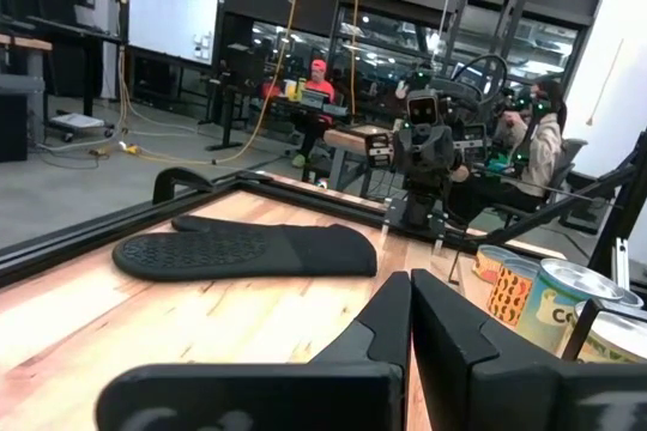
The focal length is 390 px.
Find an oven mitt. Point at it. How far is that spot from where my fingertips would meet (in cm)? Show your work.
Where the fingertips would meet: pixel (408, 287), depth ≈ 11.0 cm
Oven mitt: pixel (223, 249), depth ≈ 50.2 cm
Forward = object depth - fingertip depth = 50.2 - 11.0 = 39.2 cm
Right of the fingertips ≈ -20.4 cm
Down from the fingertips ≈ 2.0 cm
Total distance = sqrt(forward^2 + right^2 + down^2) = sqrt(39.2^2 + (-20.4)^2 + 2.0^2) = 44.2 cm
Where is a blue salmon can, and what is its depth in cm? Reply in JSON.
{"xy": [567, 283], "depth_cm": 30.8}
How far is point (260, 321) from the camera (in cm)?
40.6
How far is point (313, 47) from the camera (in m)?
3.721
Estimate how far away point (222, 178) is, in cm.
77.2
